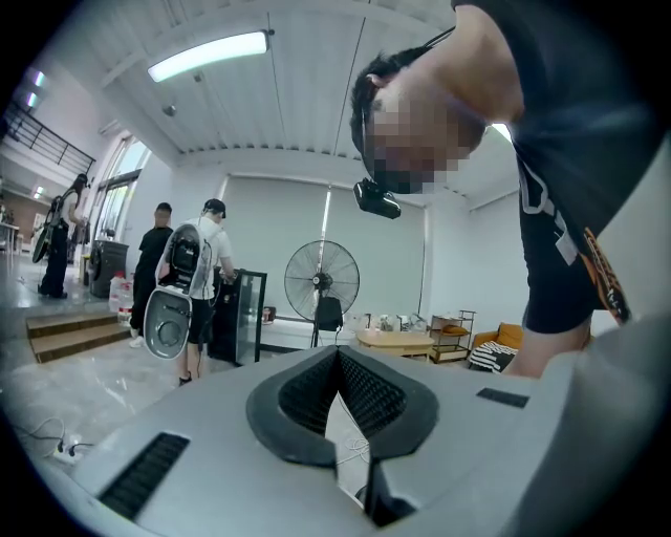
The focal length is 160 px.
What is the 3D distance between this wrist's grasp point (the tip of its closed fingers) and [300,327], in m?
2.065

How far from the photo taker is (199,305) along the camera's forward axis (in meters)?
0.971

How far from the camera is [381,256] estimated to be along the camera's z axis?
94.09 inches

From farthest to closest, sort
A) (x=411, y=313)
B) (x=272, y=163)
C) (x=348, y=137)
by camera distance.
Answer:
(x=411, y=313)
(x=272, y=163)
(x=348, y=137)

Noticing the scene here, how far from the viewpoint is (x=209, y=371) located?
1.108m

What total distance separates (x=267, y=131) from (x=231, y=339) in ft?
8.588

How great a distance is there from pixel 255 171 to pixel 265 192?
0.373 meters

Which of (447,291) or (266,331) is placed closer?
(266,331)

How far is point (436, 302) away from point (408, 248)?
1.000 metres

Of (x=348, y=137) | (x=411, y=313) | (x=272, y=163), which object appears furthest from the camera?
(x=411, y=313)

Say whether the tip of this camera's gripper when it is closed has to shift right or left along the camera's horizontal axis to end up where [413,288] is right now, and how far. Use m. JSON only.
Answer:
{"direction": "right", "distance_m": 1.277}

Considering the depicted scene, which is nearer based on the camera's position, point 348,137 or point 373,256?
point 348,137

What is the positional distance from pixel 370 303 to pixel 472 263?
2.070 metres

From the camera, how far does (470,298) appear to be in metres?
2.288

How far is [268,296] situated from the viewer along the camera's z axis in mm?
2135

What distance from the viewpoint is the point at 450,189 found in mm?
2354

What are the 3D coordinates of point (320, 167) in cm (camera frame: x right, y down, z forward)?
(-22.7, -149.0, 211.5)

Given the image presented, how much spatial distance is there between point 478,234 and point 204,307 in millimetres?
3940

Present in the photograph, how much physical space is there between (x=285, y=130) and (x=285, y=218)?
1.234 metres

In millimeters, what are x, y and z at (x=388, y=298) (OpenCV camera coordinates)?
(822, 490, 2354)

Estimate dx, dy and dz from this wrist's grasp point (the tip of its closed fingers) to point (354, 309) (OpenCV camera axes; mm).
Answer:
(278, 582, 2158)

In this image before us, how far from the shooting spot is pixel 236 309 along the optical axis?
1.420m

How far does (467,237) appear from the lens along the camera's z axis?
2.403m

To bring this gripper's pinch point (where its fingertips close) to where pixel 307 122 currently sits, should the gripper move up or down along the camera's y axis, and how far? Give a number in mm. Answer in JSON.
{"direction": "up", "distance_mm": 1830}

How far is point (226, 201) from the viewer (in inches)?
83.19

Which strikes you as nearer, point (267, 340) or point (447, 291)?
point (267, 340)

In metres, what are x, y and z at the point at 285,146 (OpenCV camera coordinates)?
(-0.740, -1.797, 1.947)
